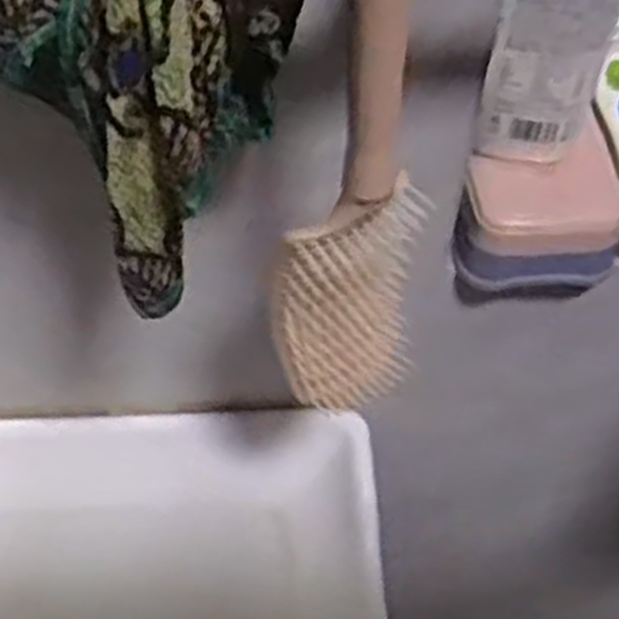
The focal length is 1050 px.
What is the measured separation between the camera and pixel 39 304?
619 millimetres

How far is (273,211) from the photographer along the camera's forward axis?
1.878ft

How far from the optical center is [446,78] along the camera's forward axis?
0.51 m

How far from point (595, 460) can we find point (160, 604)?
1.136 feet

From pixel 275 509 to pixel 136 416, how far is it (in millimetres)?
111

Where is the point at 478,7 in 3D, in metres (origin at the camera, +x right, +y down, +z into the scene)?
(0.078, -0.141, 0.529)

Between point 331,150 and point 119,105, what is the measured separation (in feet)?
0.59

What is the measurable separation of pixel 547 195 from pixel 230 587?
306 mm

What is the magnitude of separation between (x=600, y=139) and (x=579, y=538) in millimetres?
395

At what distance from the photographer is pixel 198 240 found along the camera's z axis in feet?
1.89

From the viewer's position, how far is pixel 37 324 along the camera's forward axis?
63.3cm

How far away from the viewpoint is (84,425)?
0.69 meters

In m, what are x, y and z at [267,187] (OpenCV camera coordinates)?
(-0.023, -0.063, 0.560)

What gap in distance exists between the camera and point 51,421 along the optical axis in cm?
69.0

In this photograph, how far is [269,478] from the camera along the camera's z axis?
0.69 m

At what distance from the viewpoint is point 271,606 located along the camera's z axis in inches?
25.98

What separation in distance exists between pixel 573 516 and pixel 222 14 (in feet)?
1.99

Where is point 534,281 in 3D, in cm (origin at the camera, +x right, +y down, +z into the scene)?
(12.4, -1.4, 61.3)
